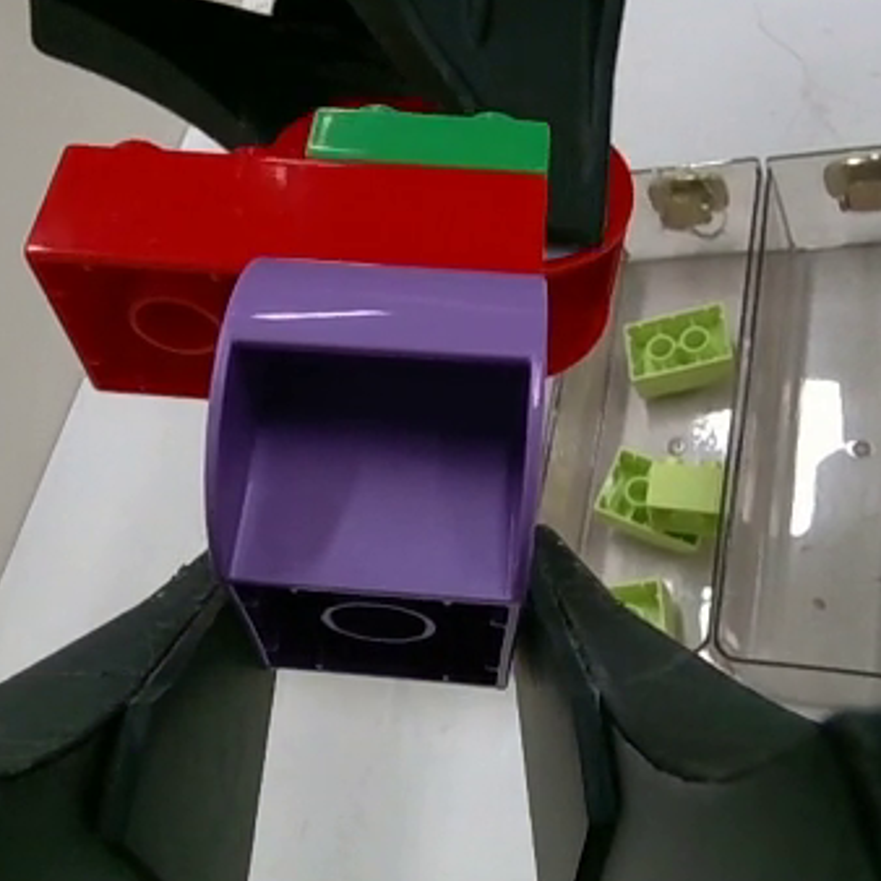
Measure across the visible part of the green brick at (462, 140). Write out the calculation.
True size: about 3.1 cm
Edge pixels: (312, 130), (549, 146)
Size in the image = sqrt((549 - 312)^2 + (146 - 130)^2) = 238 px
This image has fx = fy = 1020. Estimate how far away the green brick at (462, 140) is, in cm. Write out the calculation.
Distance = focal length * true size / size in the image = 1020 * 3.1 / 238 = 13.3 cm
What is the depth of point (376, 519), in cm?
11.0
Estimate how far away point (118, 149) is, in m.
0.132
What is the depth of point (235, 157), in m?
0.131
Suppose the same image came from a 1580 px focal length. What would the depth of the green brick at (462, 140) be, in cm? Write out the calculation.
Distance = focal length * true size / size in the image = 1580 * 3.1 / 238 = 20.6 cm
